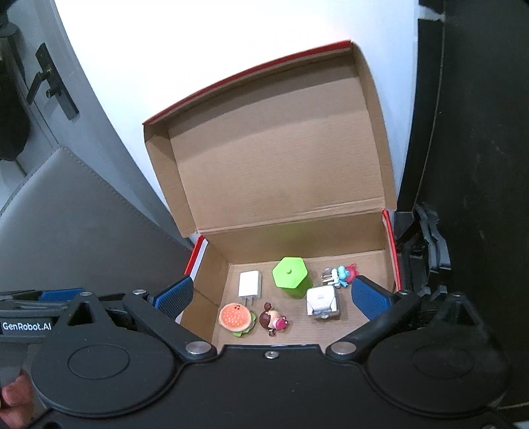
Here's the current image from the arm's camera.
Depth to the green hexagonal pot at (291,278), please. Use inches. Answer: 14.1 inches, roughly.
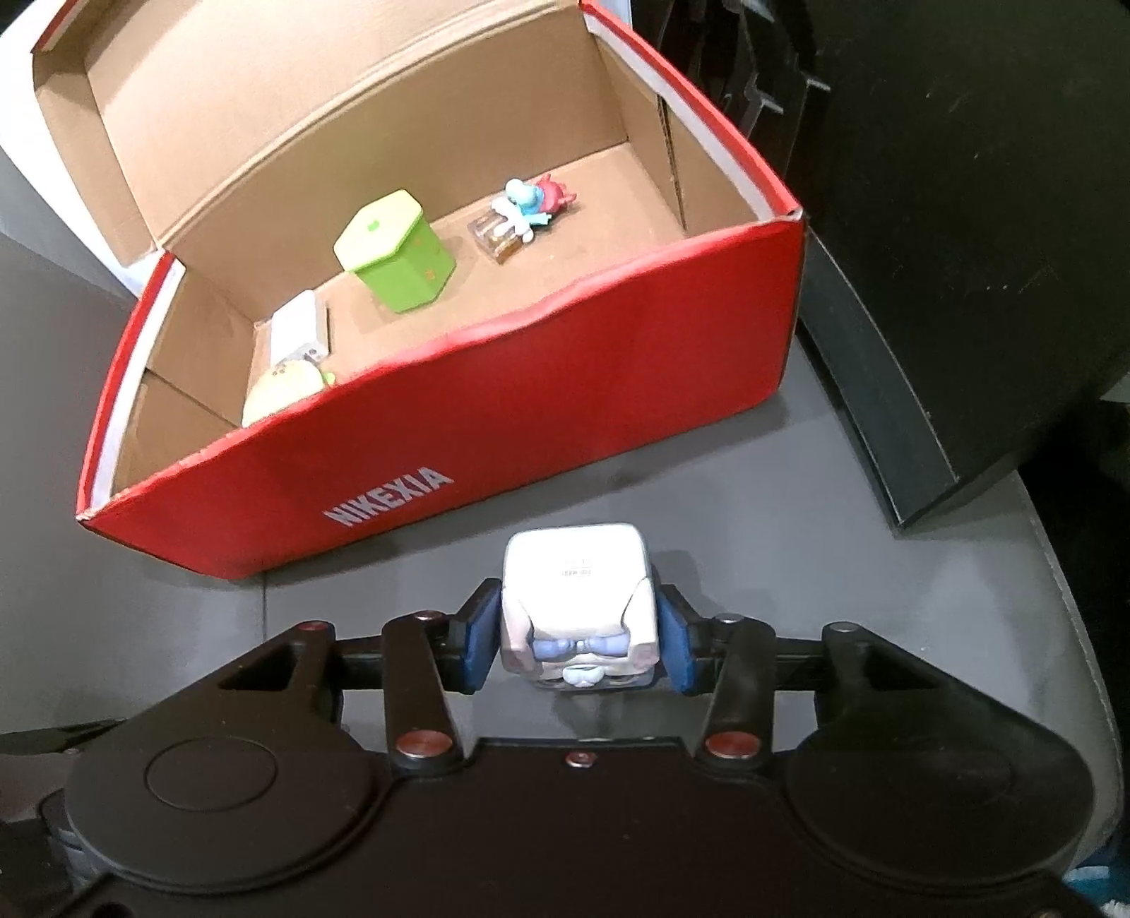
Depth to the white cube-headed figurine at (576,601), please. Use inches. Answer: 4.7 inches, roughly.
